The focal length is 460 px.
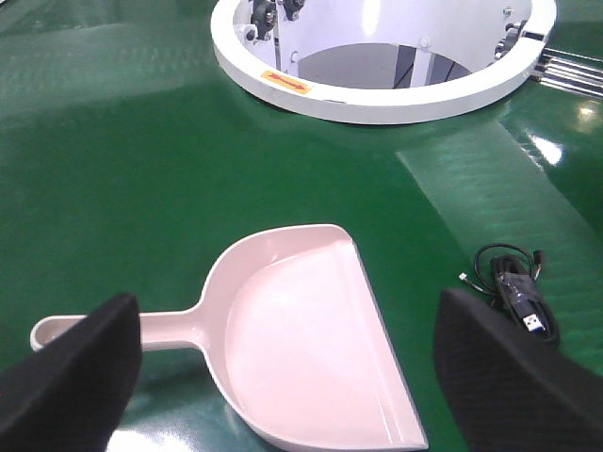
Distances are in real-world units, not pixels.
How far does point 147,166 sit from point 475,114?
1.510ft

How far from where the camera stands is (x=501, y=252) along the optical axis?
503 mm

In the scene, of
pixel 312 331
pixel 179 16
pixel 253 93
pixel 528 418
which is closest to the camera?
pixel 528 418

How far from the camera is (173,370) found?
0.42 metres

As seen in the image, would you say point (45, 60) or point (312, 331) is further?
point (45, 60)

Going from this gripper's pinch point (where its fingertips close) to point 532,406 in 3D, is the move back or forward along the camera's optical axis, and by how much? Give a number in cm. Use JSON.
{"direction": "back", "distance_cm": 4.1}

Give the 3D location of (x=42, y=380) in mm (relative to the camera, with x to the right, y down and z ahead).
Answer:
(-39, 28, 75)

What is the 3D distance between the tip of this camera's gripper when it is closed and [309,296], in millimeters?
354

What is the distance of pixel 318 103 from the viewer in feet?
2.13

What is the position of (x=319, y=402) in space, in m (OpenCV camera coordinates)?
(0.026, 0.168, 0.399)

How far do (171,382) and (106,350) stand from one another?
35.1cm

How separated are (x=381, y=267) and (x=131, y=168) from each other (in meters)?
0.35

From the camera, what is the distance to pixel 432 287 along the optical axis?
0.48 m

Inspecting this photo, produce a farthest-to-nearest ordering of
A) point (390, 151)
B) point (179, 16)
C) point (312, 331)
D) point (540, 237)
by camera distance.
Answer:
1. point (179, 16)
2. point (390, 151)
3. point (540, 237)
4. point (312, 331)

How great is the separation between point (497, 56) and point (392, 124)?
0.25 m

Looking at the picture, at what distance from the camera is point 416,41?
1.14 metres

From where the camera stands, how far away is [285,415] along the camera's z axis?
392mm

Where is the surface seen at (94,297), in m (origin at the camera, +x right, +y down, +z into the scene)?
(-0.201, 0.094, 0.482)

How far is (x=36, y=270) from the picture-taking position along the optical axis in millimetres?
507

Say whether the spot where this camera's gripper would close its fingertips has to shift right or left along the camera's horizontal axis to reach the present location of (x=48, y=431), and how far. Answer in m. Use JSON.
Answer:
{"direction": "left", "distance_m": 0.039}

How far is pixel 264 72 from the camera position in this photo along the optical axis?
694mm

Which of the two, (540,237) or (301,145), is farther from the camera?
(301,145)

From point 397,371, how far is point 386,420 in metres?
0.04

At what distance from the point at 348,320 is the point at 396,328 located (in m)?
0.05

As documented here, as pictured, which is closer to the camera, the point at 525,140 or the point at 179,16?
the point at 525,140

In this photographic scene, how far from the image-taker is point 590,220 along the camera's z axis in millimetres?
527

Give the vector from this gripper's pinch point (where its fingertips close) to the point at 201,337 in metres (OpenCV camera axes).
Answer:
(-0.073, 0.079, 0.265)
